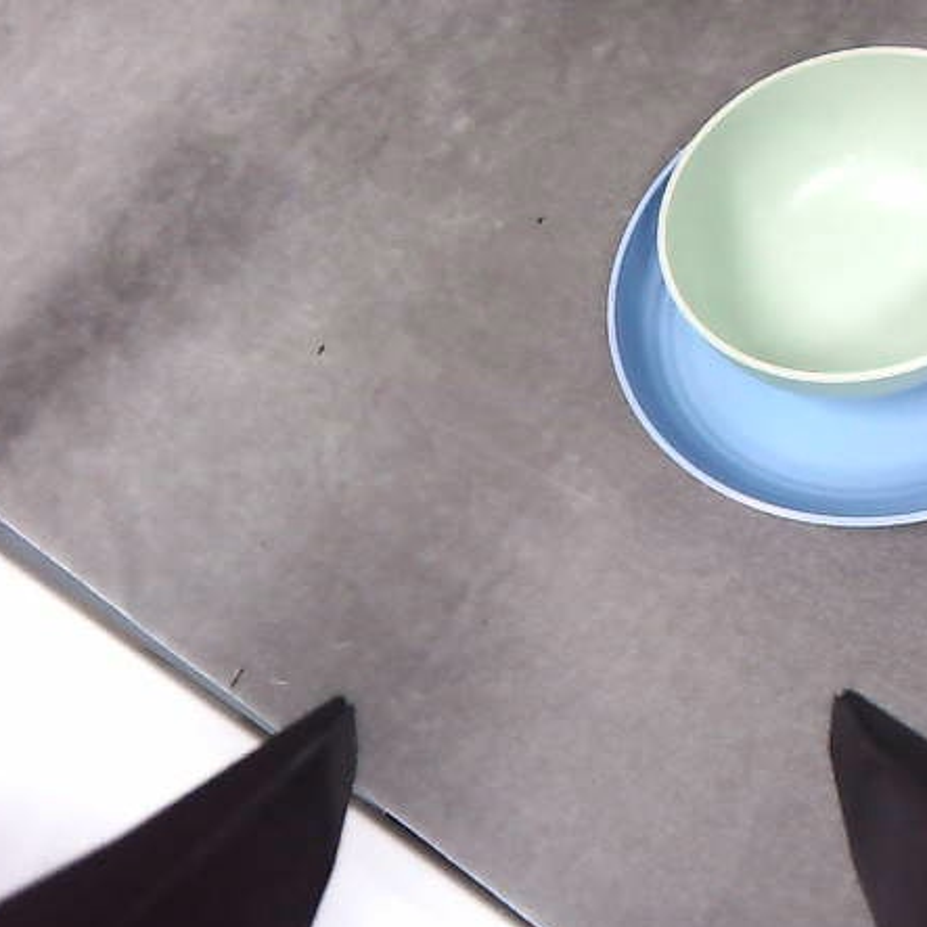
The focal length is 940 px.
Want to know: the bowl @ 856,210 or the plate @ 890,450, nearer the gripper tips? plate
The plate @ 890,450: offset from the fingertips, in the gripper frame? right: 4.4 inches / down: 1.5 inches / forward: 9.1 inches
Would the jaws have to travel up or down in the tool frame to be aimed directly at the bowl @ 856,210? up
